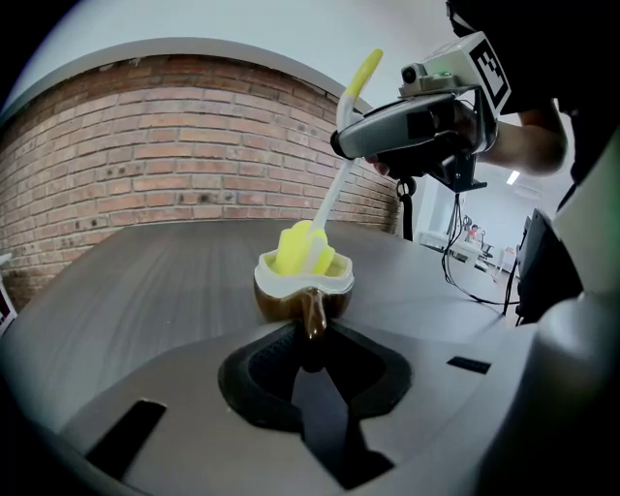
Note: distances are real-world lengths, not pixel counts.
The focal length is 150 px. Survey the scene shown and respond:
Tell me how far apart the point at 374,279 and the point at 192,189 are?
2.132 ft

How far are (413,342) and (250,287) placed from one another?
218 mm

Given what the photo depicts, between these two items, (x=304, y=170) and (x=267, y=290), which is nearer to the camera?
(x=267, y=290)

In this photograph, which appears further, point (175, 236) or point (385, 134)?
point (175, 236)

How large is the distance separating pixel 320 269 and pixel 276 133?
26.01 inches

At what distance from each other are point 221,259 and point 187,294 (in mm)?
110

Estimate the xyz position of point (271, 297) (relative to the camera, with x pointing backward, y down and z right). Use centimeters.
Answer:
(-11.6, 4.2, -3.2)

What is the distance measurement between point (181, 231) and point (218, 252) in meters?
0.23

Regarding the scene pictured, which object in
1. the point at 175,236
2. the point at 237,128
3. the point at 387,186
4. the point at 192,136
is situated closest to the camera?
the point at 175,236

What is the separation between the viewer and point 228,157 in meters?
0.47

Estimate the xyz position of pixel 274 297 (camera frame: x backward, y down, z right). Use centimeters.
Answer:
(-11.5, 4.1, -2.9)

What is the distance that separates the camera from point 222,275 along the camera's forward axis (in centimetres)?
20.9

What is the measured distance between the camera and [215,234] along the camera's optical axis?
1.233 feet

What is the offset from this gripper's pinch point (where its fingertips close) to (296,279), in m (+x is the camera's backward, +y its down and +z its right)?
(-0.004, -0.028, -0.018)

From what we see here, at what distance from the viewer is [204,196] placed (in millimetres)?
472

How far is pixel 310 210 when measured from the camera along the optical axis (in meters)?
0.75

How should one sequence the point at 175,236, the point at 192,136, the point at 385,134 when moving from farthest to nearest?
1. the point at 192,136
2. the point at 175,236
3. the point at 385,134

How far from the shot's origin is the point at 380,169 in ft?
0.44

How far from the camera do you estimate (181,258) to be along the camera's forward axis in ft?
0.76

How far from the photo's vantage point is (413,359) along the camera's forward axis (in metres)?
0.11

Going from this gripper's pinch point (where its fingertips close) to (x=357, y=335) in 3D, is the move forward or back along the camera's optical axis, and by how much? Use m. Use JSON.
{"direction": "back", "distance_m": 0.033}

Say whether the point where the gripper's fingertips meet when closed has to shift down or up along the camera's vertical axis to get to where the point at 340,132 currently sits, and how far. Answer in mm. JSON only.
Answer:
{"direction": "up", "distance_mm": 141}

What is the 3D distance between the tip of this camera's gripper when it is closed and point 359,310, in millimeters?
92

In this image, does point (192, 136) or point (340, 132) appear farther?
point (192, 136)

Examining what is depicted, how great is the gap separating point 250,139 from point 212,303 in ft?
2.00

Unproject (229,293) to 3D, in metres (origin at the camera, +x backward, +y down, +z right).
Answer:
(-0.176, 0.061, -0.108)

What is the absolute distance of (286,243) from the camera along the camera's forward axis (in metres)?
0.13
